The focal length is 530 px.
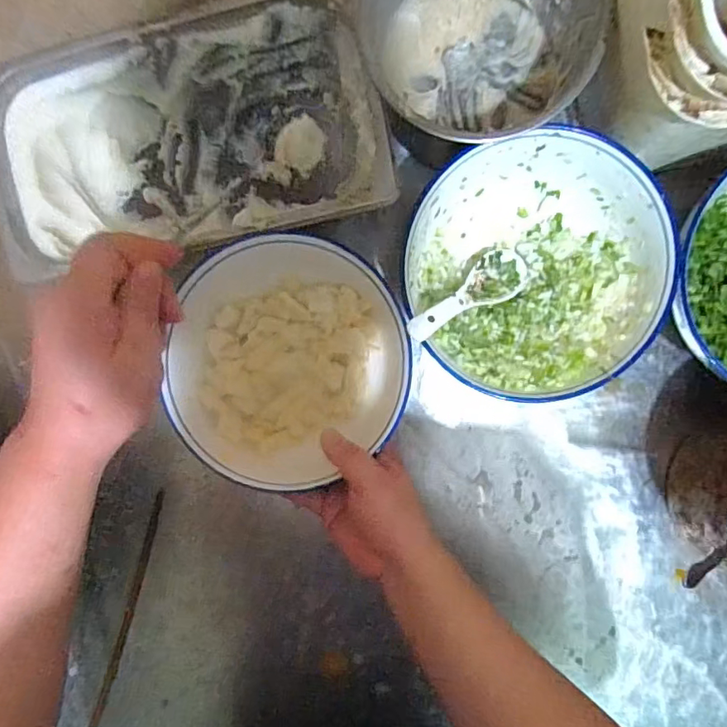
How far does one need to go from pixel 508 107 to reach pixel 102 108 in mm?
358

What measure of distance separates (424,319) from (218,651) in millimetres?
408

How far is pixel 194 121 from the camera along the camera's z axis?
520 millimetres

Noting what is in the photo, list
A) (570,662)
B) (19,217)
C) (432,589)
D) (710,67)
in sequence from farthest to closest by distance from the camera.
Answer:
(570,662) → (19,217) → (432,589) → (710,67)

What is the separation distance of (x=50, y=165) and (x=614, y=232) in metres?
0.477

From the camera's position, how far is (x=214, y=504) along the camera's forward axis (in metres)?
0.516

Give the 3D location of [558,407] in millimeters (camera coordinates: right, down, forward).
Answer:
(182, 45, 509)

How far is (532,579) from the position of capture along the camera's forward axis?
0.510 meters

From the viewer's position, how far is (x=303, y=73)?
1.657 feet

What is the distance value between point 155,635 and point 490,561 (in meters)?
0.355

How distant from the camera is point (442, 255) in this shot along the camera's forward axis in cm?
46.8

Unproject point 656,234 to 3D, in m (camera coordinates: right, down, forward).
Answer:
(0.217, -0.092, 0.422)

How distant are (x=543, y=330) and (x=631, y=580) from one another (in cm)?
26.3

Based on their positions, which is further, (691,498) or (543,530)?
(543,530)

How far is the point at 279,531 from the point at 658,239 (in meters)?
0.413

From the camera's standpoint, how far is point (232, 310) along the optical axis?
460 mm

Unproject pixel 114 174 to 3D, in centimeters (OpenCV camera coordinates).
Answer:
(-23.5, -17.3, 50.9)

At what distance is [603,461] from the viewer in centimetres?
50.9

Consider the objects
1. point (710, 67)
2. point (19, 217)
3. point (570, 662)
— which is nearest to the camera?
point (710, 67)

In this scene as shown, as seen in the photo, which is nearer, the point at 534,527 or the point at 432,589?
the point at 432,589

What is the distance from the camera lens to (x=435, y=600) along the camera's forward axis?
37.7cm

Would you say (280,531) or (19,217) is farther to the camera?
(280,531)

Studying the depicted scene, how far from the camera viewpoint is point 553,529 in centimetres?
51.1
